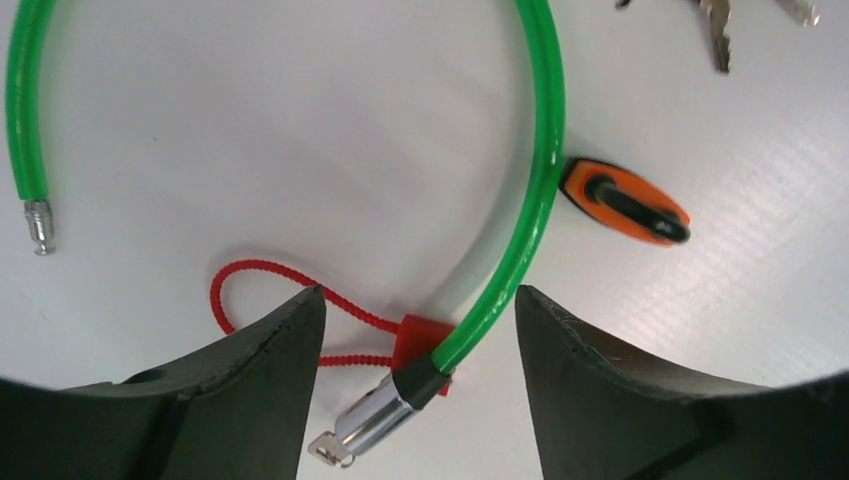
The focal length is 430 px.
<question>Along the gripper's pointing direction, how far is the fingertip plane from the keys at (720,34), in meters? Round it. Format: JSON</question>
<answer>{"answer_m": 0.09}</answer>
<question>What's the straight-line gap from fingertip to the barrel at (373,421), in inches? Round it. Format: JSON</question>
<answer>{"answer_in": 3}</answer>
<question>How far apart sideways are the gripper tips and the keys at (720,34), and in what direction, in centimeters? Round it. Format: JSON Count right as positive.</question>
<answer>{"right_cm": 12}</answer>
